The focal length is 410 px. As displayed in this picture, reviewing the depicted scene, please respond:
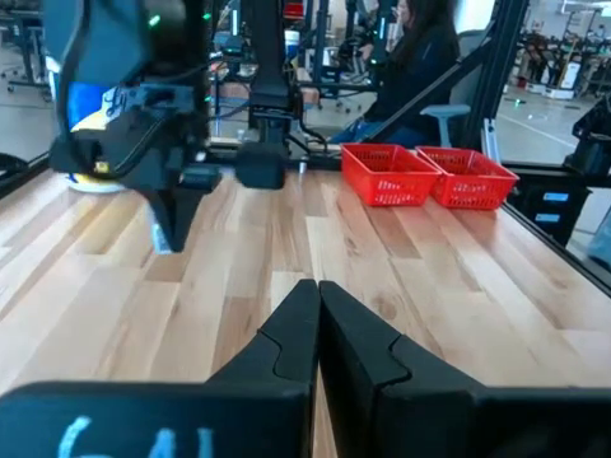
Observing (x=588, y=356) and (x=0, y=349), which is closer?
(x=0, y=349)

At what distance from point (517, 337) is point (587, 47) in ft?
15.644

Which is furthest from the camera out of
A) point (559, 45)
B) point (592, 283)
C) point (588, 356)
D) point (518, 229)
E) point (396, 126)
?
point (559, 45)

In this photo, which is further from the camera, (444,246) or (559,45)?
(559,45)

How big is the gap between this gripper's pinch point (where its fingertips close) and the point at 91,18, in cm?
19.8

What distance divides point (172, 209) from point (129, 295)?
0.100m

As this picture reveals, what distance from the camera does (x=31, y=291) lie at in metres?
0.362

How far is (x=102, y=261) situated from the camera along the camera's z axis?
0.416 m

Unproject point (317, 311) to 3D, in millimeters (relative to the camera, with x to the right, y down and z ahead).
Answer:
(2, 17, 85)

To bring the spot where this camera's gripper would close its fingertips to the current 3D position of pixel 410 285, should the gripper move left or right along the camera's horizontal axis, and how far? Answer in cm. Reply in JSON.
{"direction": "right", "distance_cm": 10.2}

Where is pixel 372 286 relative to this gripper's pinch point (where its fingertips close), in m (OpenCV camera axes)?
(0.062, 0.038, 0.310)

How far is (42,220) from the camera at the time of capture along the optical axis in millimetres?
482

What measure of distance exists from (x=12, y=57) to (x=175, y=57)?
5975mm

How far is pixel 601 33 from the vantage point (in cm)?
401.4

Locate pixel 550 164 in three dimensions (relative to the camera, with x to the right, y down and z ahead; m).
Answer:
(0.485, -0.127, 0.837)

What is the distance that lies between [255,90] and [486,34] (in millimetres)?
394

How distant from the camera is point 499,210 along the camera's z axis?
0.641 metres

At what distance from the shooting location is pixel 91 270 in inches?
15.73

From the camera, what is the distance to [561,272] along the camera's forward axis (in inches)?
18.96

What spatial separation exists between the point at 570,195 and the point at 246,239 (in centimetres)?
66.0

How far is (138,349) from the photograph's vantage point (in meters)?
0.312

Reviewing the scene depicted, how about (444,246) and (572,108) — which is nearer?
(444,246)

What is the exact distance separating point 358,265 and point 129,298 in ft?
0.780

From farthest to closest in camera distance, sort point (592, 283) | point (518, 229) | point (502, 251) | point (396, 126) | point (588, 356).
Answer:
1. point (396, 126)
2. point (518, 229)
3. point (502, 251)
4. point (592, 283)
5. point (588, 356)

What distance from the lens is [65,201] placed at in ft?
1.754

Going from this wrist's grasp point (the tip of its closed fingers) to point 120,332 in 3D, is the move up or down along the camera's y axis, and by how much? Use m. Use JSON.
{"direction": "down", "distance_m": 0.064}

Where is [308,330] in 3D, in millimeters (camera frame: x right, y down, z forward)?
(0, 18, 75)
